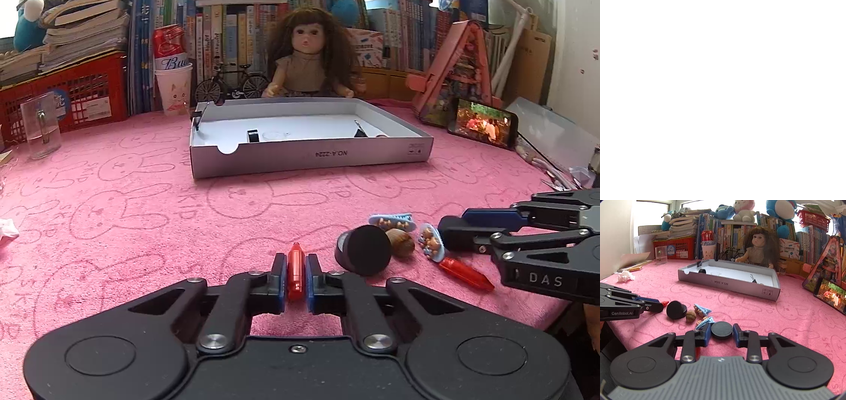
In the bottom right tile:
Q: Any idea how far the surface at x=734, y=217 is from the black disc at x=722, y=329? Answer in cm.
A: About 67.6 centimeters, straight-line.
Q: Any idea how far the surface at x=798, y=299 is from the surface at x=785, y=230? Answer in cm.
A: About 40.8 centimeters, straight-line.
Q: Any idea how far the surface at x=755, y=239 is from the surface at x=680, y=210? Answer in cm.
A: About 63.4 centimeters, straight-line.
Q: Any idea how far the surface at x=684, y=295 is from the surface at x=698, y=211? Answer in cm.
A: About 62.2 centimeters, straight-line.
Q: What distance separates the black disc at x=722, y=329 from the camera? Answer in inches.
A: I'd estimate 5.9 inches.
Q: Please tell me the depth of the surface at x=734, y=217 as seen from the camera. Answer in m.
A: Depth: 0.566 meters.
